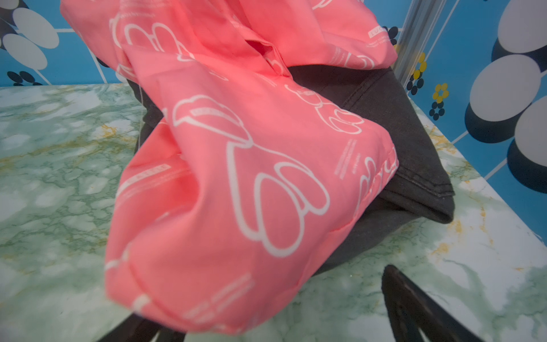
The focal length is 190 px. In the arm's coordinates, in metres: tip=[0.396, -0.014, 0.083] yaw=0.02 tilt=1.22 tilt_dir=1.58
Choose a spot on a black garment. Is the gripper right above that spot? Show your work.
Black garment: pixel (416, 195)
Where the gripper would land: (281, 304)
Offset right in the picture: about 0.104 m
Offset up in the picture: about 0.059 m
Picture right, in the arm's axes = (cos(yaw), sin(yaw)) = (cos(0.02), sin(0.02)) = (1.000, 0.020)
Picture up, in the arm's axes = (-sin(yaw), cos(yaw)) = (-0.020, 1.000)
Move = offset right * picture right + offset up * picture up = 0.104 * (1.000, 0.020) + 0.059 * (-0.020, 1.000) = (0.103, 0.061) m
New position = tip + move = (0.396, -0.014) + (0.103, 0.061) = (0.499, 0.047) m
Length of the move = sqrt(0.103^2 + 0.061^2) = 0.120 m
Lined up (within 0.02 m)? 0.120 >= 0.02, so no
